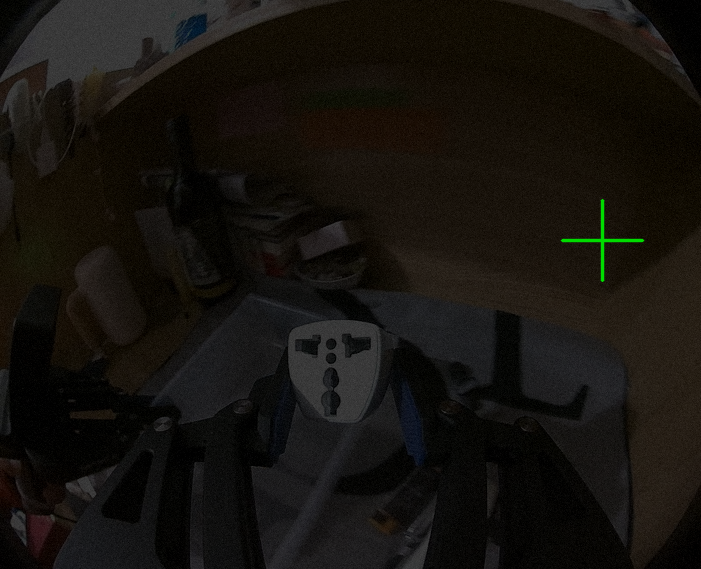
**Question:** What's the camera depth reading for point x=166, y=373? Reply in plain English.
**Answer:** I'd say 0.284 meters.

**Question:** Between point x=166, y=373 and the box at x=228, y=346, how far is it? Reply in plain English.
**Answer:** My estimate is 0.124 meters.

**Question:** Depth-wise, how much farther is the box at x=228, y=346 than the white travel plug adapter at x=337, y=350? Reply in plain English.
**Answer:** Looks like 0.164 meters.

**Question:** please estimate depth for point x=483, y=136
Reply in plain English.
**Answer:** It's 0.269 meters away.

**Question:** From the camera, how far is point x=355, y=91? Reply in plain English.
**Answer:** 0.295 meters.

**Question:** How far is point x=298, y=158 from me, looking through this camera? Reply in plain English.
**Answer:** 0.388 meters or so.

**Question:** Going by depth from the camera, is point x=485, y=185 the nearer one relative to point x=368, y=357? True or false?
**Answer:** false

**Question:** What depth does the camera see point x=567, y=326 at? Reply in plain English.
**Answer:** It's about 0.347 meters away.

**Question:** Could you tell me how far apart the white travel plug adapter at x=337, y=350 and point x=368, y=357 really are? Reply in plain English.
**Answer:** It's about 0.011 meters.

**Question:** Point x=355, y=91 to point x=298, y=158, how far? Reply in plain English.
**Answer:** Around 0.142 meters.

